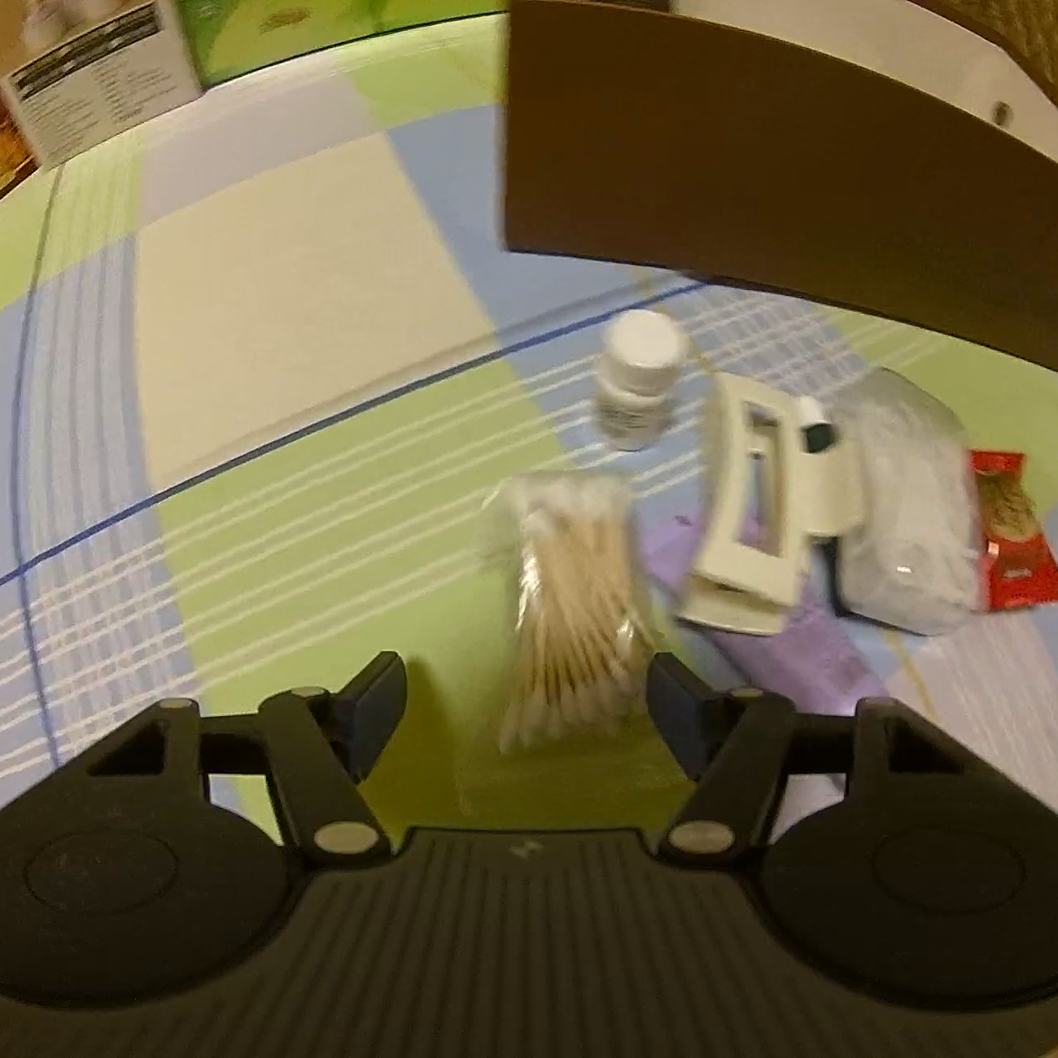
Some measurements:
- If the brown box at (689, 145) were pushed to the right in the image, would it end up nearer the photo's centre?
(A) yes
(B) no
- B
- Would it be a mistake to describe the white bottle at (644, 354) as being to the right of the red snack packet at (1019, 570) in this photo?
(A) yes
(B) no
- A
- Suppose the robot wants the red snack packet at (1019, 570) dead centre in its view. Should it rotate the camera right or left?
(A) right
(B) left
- A
